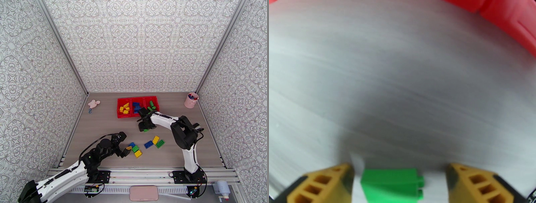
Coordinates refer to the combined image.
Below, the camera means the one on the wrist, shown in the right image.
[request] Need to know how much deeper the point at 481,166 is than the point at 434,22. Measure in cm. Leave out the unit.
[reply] 2.3
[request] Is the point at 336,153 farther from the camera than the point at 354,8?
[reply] yes
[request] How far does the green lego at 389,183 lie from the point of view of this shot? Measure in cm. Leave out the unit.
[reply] 7.8
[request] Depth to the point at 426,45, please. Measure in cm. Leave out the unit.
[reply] 7.4
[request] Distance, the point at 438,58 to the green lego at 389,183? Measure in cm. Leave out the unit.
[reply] 8.3
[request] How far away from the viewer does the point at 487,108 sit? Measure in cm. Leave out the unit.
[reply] 8.1
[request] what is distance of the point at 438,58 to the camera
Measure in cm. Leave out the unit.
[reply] 7.5
